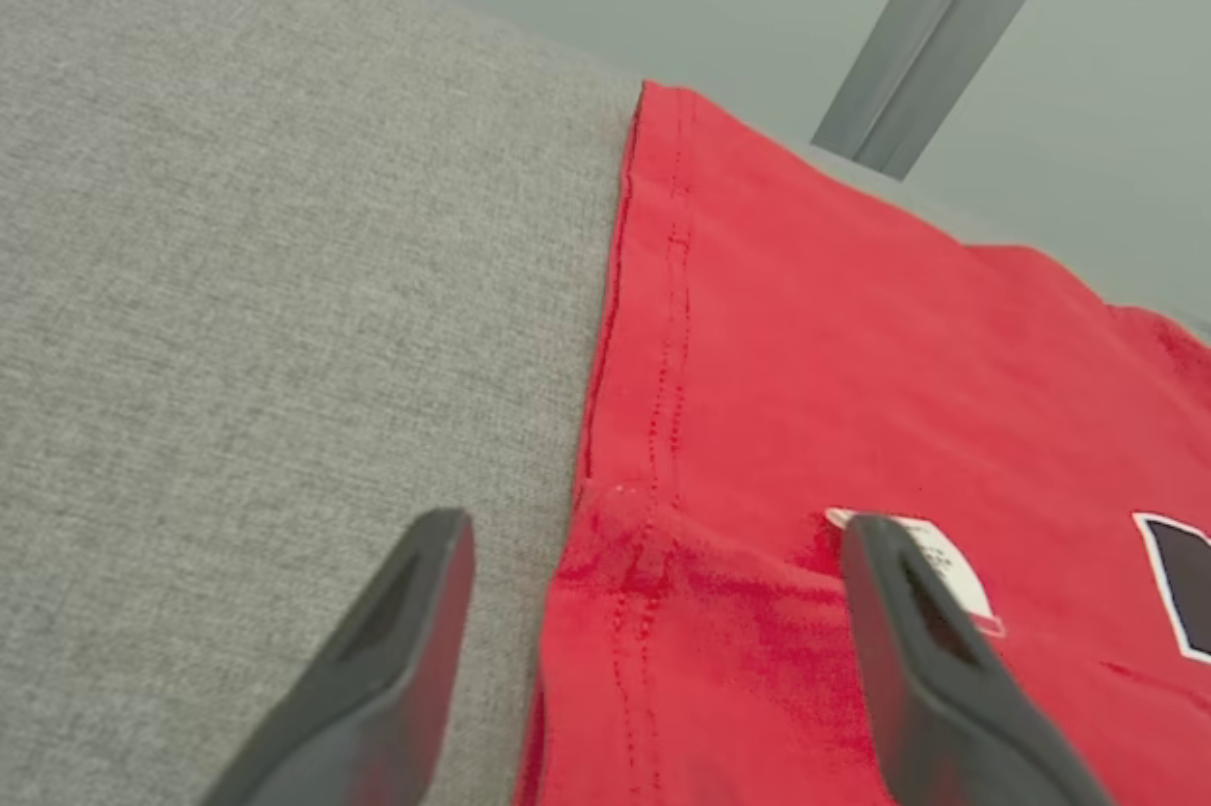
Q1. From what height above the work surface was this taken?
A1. The camera is at 131 mm.

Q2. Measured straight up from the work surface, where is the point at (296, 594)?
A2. It's 0 mm up.

